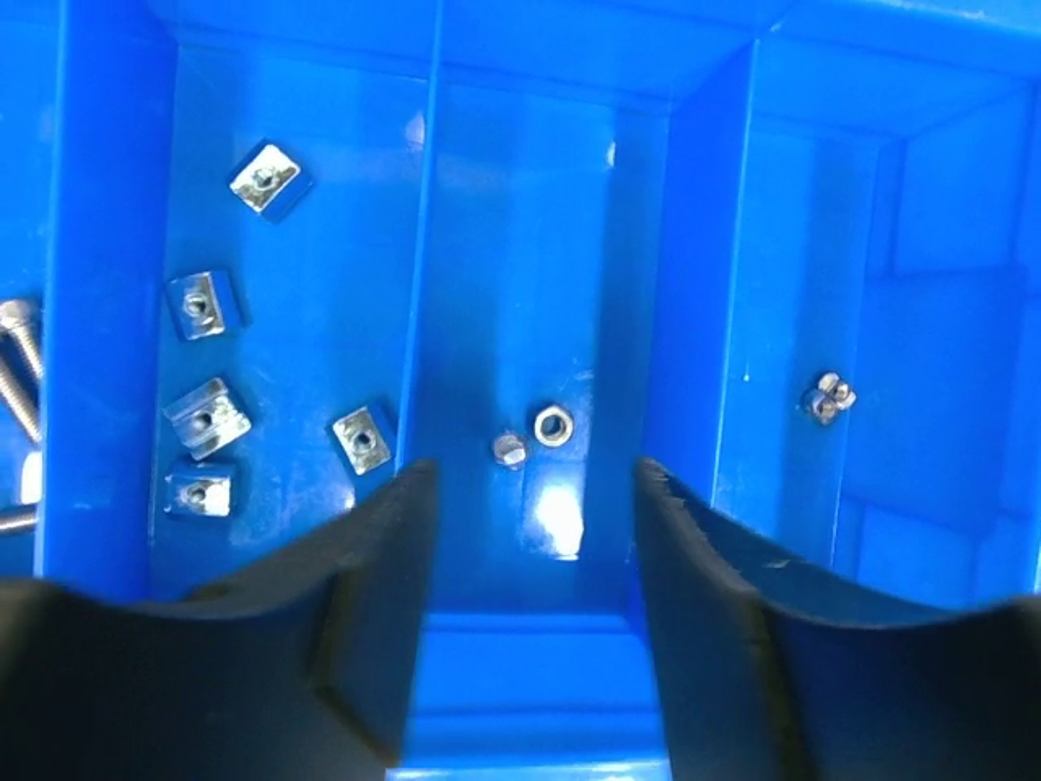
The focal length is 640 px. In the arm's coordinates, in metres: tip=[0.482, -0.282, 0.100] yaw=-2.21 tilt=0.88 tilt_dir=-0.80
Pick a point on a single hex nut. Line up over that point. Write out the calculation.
Single hex nut: pixel (552, 425)
Going straight down, the gripper lands at: (498, 447)
Offset right in the image: about 0.019 m
Offset up in the image: about 0.007 m
Image right, in the arm's axes = (cos(yaw), sin(yaw)) = (cos(-2.21), sin(-2.21)) = (-0.597, -0.803)
Image up, in the arm's axes = (-sin(yaw), cos(yaw)) = (0.803, -0.597)
Move = offset right * image right + offset up * image up = 0.019 * (-0.597, -0.803) + 0.007 * (0.803, -0.597) = (-0.006, -0.019) m
Target = tip + move = (0.482, -0.282) + (-0.006, -0.019) = (0.476, -0.301) m
Length of the move = sqrt((-0.006)^2 + (-0.019)^2) = 0.01992 m
Lined up before the move (within 0.02 m)? 0.01992 < 0.02, so yes
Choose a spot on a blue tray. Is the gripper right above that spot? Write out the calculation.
Blue tray: pixel (700, 246)
Going straight down, the gripper lands at: (498, 447)
Offset right in the image: about 0.055 m
Offset up in the image: about 0.061 m
Image right, in the arm's axes = (cos(yaw), sin(yaw)) = (cos(-2.21), sin(-2.21)) = (-0.597, -0.803)
Image up, in the arm's axes = (-sin(yaw), cos(yaw)) = (0.803, -0.597)
Move = offset right * image right + offset up * image up = 0.055 * (-0.597, -0.803) + 0.061 * (0.803, -0.597) = (0.016, -0.081) m
Target = tip + move = (0.482, -0.282) + (0.016, -0.081) = (0.498, -0.363) m
Length of the move = sqrt(0.016^2 + (-0.081)^2) = 0.083 m
Lined up (within 0.02 m)? 0.083 >= 0.02, so no
